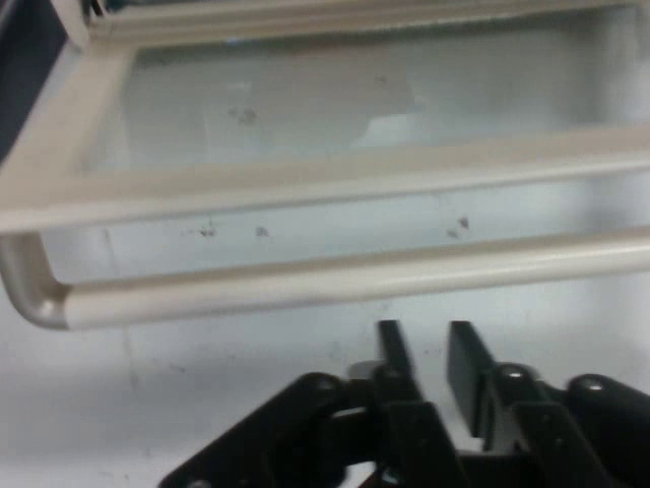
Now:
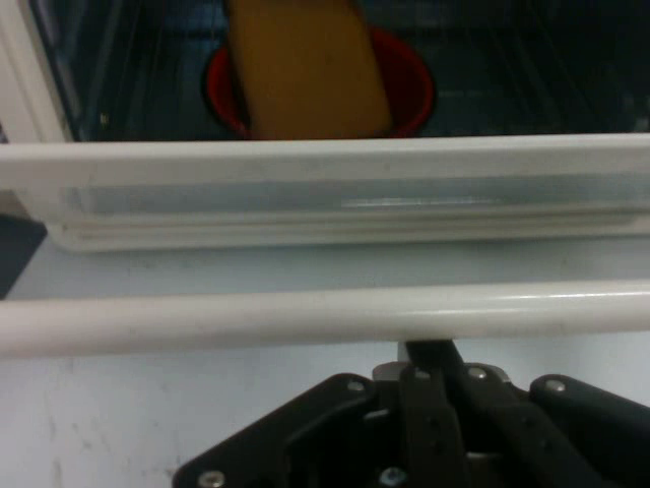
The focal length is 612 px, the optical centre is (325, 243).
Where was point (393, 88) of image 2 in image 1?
out of view
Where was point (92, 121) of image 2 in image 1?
out of view
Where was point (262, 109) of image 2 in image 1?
out of view
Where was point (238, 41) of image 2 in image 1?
out of view
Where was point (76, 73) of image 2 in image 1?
out of view
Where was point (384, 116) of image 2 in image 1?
out of view
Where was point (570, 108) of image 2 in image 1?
out of view
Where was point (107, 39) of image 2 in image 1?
out of view
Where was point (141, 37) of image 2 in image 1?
out of view
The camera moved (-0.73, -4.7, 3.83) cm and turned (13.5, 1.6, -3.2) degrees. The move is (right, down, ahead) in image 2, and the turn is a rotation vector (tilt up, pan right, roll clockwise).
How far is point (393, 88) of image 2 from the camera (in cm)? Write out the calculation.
Match in image 1: out of view, so can't triangulate
Depth ≈ 45.7 cm
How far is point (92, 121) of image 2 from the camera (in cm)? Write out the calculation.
Match in image 1: out of view, so can't triangulate
Depth ≈ 41.7 cm
